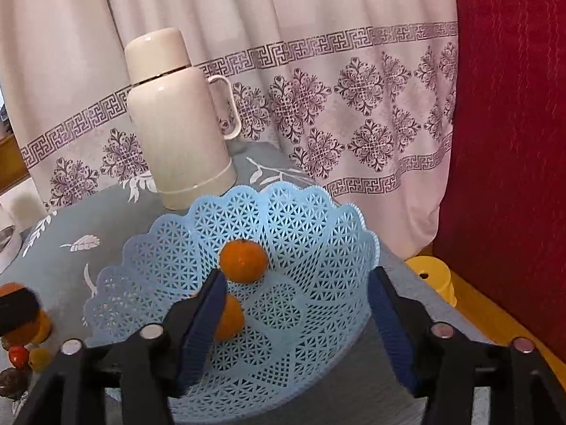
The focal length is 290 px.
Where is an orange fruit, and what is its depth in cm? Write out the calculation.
Position in the image: (242, 260)
Edge pixels: (219, 258), (268, 264)
Span in pixels = √((268 - 219)² + (264 - 258)²) = 49 px
True span ≈ 4.1 cm
Depth = focal length × true span / span in pixels = 290 × 4.1 / 49 = 24.3 cm
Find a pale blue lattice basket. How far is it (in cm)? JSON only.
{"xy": [306, 312], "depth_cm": 20.3}
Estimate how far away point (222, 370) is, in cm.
17.0
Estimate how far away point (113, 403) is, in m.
0.144
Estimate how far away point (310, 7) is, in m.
0.598
